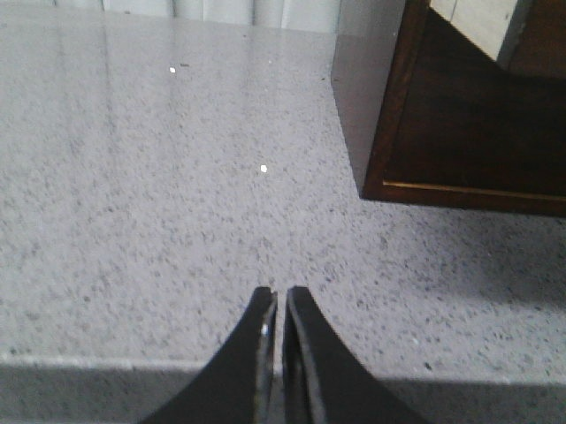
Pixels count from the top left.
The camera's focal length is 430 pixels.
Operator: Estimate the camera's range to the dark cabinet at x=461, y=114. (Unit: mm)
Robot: 236 mm
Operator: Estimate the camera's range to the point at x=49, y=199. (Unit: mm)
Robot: 239 mm
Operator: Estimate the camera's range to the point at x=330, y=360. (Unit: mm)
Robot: 79 mm
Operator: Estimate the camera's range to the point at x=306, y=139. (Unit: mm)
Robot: 340 mm
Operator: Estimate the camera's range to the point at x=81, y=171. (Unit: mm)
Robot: 267 mm
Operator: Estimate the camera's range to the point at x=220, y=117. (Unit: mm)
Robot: 360 mm
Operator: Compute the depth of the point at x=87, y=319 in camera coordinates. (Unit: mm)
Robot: 172 mm
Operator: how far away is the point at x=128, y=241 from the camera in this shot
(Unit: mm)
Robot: 214 mm
